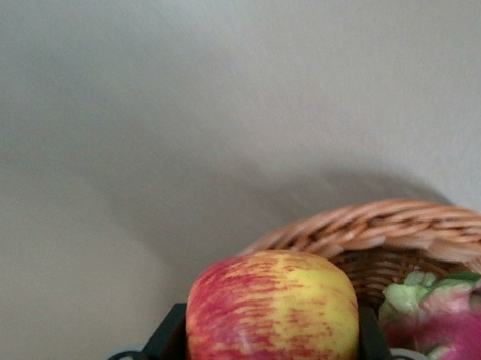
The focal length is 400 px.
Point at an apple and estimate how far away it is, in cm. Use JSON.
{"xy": [272, 338], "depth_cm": 11.6}
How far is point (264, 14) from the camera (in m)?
0.241
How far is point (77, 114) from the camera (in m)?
0.255
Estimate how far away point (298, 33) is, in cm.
24.1
